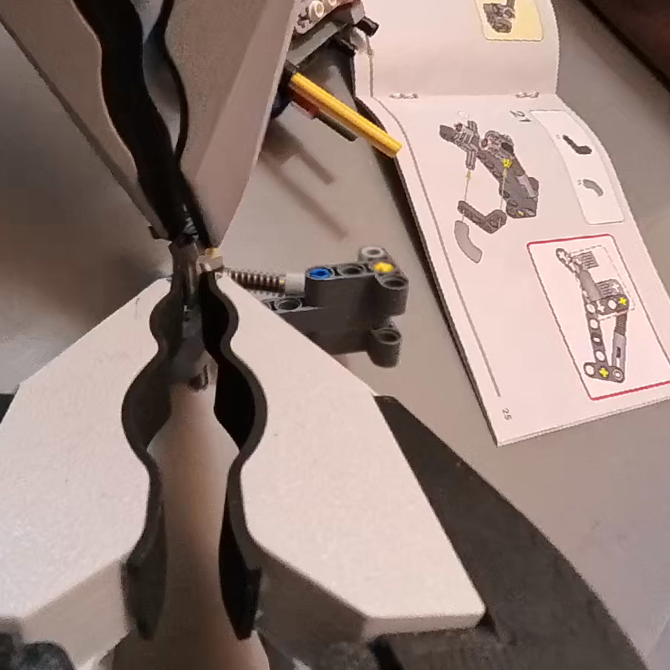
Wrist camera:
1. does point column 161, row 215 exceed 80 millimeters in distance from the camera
Yes
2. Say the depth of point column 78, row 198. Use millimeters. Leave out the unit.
164
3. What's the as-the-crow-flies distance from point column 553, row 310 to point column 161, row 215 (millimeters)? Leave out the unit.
153
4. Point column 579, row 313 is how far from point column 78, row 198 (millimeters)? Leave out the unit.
179
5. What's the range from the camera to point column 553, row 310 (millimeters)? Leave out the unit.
236
